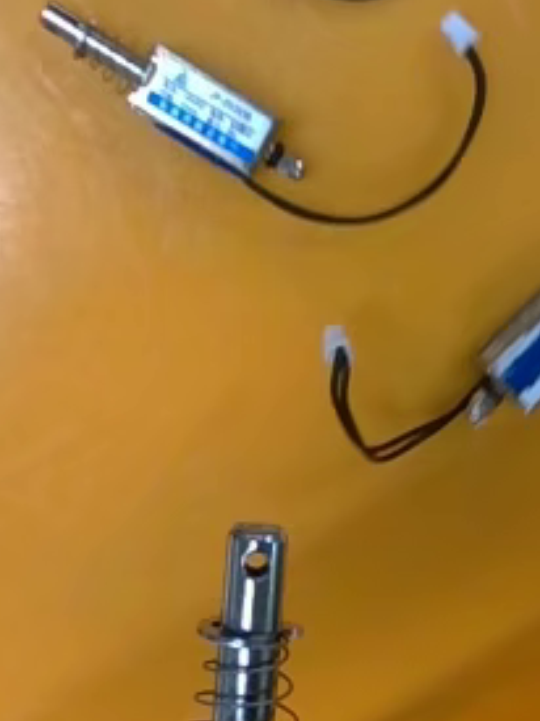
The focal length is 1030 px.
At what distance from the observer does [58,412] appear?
0.24 meters

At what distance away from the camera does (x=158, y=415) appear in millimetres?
243

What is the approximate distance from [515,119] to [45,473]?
134mm

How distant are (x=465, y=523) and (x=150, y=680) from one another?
89mm

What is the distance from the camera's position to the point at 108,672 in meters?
0.25

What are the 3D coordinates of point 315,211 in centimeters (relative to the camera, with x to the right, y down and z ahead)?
(1.0, -3.3, 23.9)

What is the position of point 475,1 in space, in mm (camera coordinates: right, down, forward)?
(44, -76, 236)

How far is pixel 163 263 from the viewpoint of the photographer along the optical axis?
23.7 cm

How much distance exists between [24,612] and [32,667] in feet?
0.05

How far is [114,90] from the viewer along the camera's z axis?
0.23m

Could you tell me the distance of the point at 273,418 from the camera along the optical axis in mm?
246

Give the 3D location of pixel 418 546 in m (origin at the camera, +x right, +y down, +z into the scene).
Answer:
(0.037, 0.047, 0.256)

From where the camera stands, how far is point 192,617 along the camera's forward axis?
0.25 m

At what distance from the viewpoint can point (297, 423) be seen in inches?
9.73

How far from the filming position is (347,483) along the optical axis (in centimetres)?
25.1

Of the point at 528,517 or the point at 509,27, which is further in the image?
the point at 528,517

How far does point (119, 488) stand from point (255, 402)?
0.04 meters

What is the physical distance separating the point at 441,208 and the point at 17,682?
154mm

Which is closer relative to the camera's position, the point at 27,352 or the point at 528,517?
the point at 27,352

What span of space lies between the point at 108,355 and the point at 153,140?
0.158 ft
